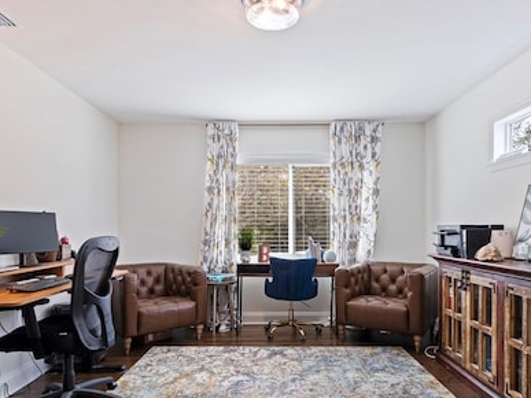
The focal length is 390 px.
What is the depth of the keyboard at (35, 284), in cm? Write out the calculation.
Endpoints: (9, 289), (67, 278)
Real span ~ 37.8 cm
Span in pixels = sqrt((67 - 9)**2 + (289 - 278)**2) = 59 px
Distance = focal length * real span / span in pixels = 390 * 37.8 / 59 = 249.9 cm
